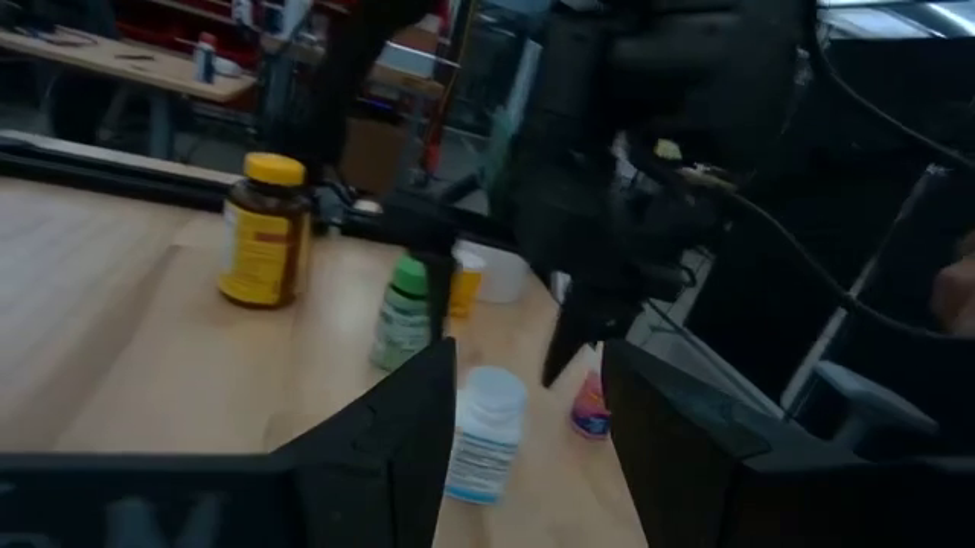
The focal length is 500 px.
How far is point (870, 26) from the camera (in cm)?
304.0
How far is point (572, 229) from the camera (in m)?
0.228
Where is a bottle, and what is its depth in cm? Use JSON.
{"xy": [492, 398], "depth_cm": 30.9}
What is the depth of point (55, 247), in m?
0.460
